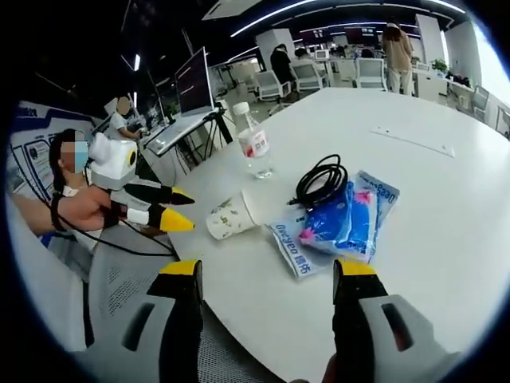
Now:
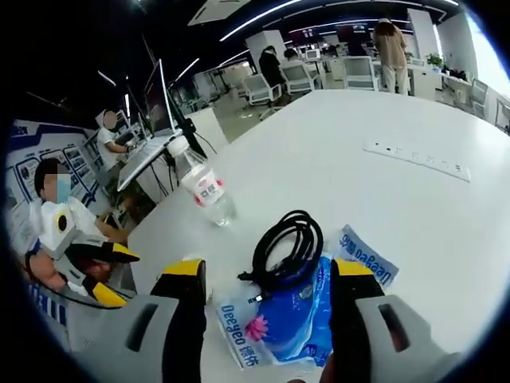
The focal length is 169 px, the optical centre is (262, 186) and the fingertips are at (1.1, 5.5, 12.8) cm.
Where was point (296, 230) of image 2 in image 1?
[328, 171]
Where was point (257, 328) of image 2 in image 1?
[307, 235]
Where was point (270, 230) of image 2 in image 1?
[307, 174]
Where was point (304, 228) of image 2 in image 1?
[335, 169]
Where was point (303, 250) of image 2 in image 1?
[335, 178]
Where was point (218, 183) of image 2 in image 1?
[266, 140]
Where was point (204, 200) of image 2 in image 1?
[256, 151]
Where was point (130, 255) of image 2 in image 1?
[187, 197]
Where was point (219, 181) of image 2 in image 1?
[266, 139]
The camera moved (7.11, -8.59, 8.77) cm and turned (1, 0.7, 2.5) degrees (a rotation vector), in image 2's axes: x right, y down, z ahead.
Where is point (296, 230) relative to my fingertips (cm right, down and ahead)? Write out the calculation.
Match in image 1: (328, 171)
Lens distortion: small
With the camera's turn undone = (328, 171) rotated by (-1, -0.7, -2.5) degrees = (325, 171)
Parallax in y = 171 - 230 = -59 px
Pixels from centre = 171 - 186 = -15 px
Depth = (focal length · move down - pixels from centre · move ahead) / parallax = (169 · (-8.59) - (-15) · 8.77) / (-59) = (-1451.71 - (-131.55)) / (-59) = -1320.16 / (-59) = 22.4 cm
Right of the camera ≈ 4.6 cm
Down from the camera ≈ 6.2 cm
From the fingertips = (right, down, depth) - fingertips = (4.6, 6.2, 22.4) - (1.1, 5.5, 12.8) = (3.5, 0.7, 9.6) cm
Is that point where the fingertips would close? no
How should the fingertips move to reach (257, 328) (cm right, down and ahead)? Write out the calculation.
Match in image 1: (307, 235)
Lens distortion: too large to triangulate
Depth ≈ 13.9 cm
Right of the camera ≈ -0.6 cm
Down from the camera ≈ 15.9 cm
From the fingertips = (right, down, depth) - fingertips = (-0.6, 15.9, 13.9) - (1.1, 5.5, 12.8) = (-1.7, 10.4, 1.1) cm
Is that point where the fingertips would close? no
